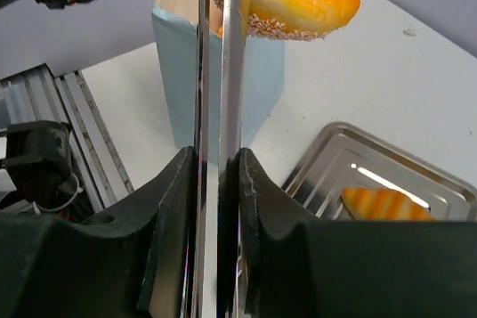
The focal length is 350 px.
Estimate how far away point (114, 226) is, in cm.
6.9
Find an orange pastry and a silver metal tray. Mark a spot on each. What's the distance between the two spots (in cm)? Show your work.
Orange pastry: at (367, 204), depth ≈ 47.1 cm
Silver metal tray: at (344, 157), depth ≈ 56.0 cm
Gap across the image ≈ 5.4 cm
Depth gap = 56.0 − 47.1 = 8.9 cm
Distance = √(gap across the image² + depth gap²) = √(5.4² + 8.9²) = 10.4 cm
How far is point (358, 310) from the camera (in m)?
0.029
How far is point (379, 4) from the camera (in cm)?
81.1
